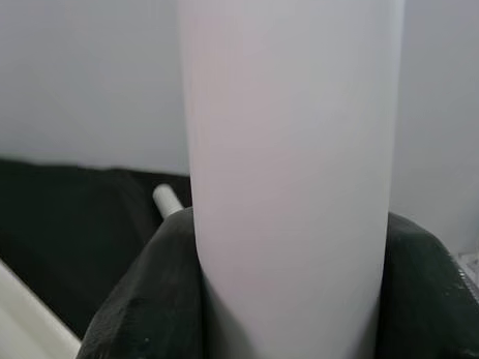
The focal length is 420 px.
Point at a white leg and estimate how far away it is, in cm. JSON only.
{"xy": [290, 31], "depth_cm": 5.7}
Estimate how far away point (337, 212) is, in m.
0.061
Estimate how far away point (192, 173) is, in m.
0.068
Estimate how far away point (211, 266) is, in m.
0.068
